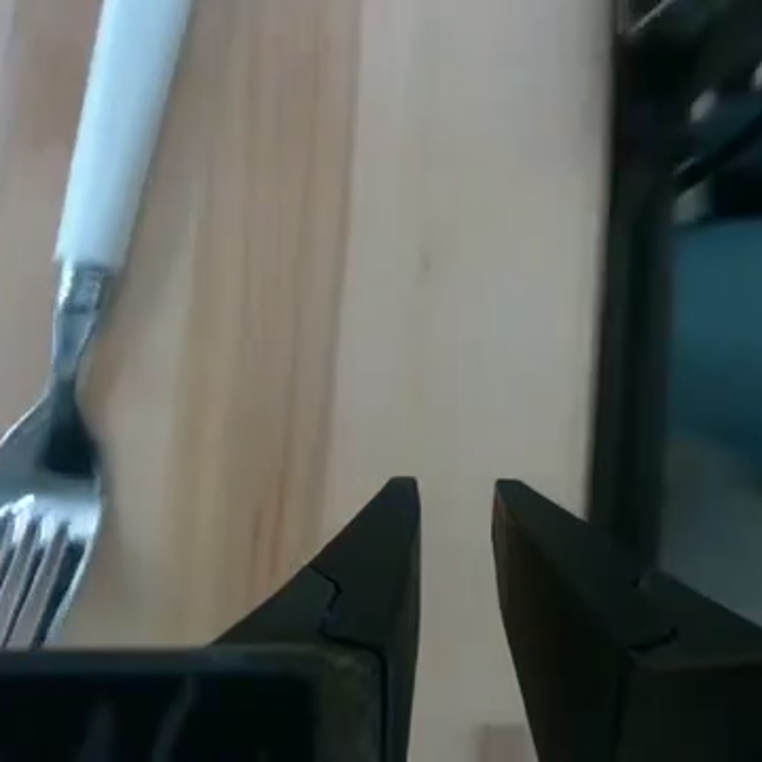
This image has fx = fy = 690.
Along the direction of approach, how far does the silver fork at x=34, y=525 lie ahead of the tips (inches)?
1.0 inches.
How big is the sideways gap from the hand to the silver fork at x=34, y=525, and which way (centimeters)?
Left: 8.4 centimeters.
